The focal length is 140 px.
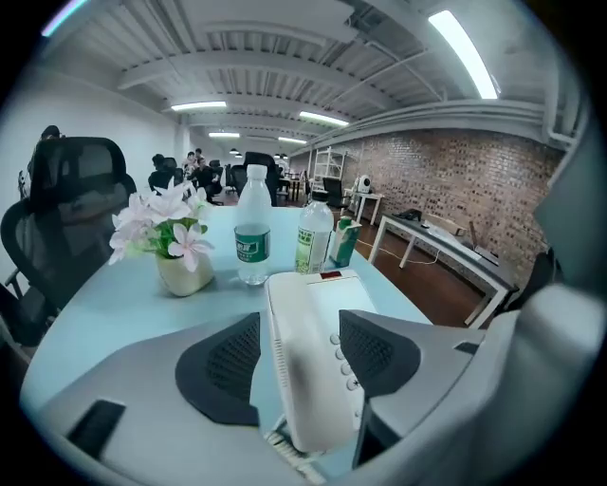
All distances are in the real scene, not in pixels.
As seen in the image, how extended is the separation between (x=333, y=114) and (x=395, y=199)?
8.832 ft

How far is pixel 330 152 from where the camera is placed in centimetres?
384.9

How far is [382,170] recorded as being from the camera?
9.285 ft

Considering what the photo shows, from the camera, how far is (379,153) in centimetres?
281.3

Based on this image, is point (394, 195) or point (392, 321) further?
point (394, 195)

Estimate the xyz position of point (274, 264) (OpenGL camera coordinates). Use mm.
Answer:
(-69, -56, -354)

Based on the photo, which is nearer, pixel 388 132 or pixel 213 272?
pixel 213 272

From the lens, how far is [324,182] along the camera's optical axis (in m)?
2.80

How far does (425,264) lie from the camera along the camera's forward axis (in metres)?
1.89

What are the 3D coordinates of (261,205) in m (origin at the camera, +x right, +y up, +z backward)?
(-0.066, 0.059, -0.224)

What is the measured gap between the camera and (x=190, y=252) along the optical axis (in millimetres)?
178

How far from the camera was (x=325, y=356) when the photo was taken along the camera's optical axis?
0.13m

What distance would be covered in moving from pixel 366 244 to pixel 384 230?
1037 mm

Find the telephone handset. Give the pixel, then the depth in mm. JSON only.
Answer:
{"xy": [299, 371], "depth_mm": 117}

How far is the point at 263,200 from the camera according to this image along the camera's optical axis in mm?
225

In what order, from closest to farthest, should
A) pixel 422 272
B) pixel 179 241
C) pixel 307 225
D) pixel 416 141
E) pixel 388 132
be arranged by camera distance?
pixel 179 241 < pixel 307 225 < pixel 422 272 < pixel 416 141 < pixel 388 132

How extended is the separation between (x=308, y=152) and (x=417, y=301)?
5.36m

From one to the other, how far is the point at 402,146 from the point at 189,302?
3.72 meters
